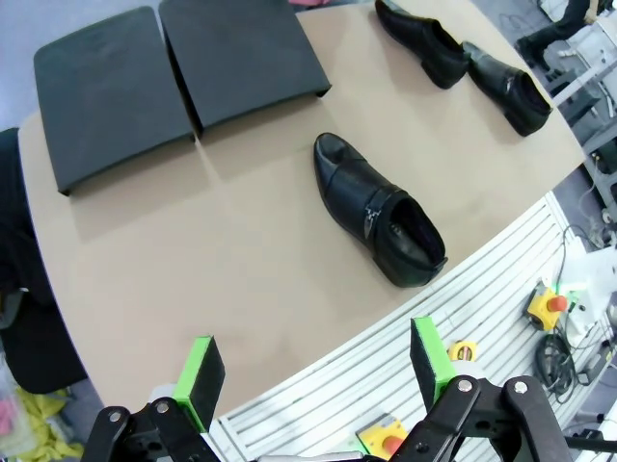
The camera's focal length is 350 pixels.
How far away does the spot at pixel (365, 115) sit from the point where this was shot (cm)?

Close to 59.5 cm.

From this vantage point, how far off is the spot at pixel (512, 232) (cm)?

About 77.3 cm.

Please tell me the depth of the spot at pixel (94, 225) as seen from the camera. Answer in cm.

Roughly 44.9 cm.

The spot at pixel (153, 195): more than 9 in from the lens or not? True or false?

true

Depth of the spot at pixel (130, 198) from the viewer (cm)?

Somewhere near 47.1 cm.

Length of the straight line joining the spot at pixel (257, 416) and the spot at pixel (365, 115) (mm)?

Estimated: 568 mm.

